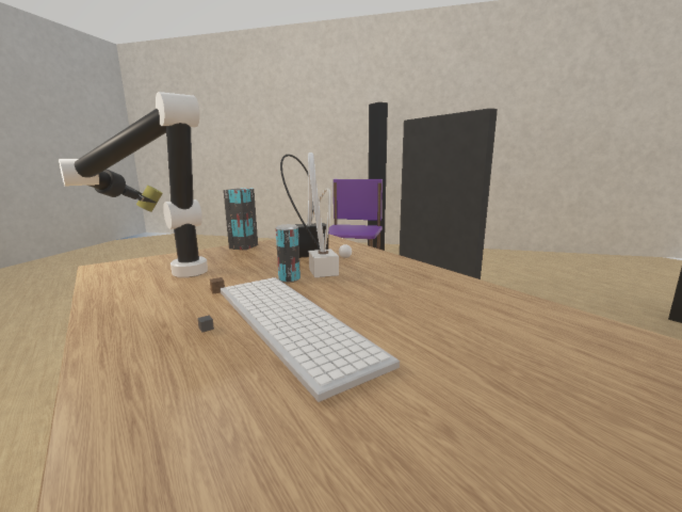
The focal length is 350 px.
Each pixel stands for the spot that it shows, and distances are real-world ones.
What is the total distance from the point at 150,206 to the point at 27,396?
3.908 feet

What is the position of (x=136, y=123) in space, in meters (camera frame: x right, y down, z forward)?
(-0.457, -0.297, 0.783)

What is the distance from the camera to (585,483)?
312 mm

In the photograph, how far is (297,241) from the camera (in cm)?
82.4

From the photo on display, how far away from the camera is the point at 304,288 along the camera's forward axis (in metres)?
0.80

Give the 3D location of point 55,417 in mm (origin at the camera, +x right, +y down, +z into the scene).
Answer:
(-326, 185, 400)

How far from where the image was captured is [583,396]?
42.7 centimetres

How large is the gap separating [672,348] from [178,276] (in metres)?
0.98

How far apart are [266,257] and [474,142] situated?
138.9cm

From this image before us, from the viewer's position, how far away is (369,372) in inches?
17.98

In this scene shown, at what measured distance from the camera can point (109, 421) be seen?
393 millimetres

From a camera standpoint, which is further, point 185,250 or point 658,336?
point 185,250

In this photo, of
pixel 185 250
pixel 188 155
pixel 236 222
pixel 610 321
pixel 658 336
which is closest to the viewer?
pixel 658 336

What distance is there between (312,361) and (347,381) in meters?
0.07

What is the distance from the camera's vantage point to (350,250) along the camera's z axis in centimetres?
102.8

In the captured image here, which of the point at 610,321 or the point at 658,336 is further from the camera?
the point at 610,321

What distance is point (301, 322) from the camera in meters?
0.59
